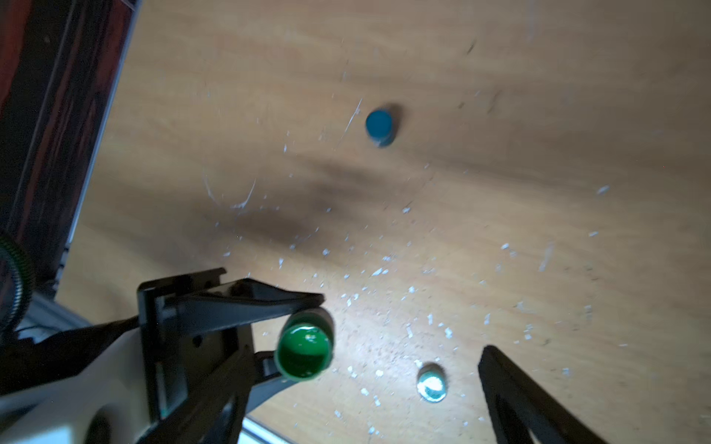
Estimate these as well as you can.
### Let me know whether the paint jar at (x=304, y=347) exceeds 1 centimetre in width.
1. Yes 2. No
1

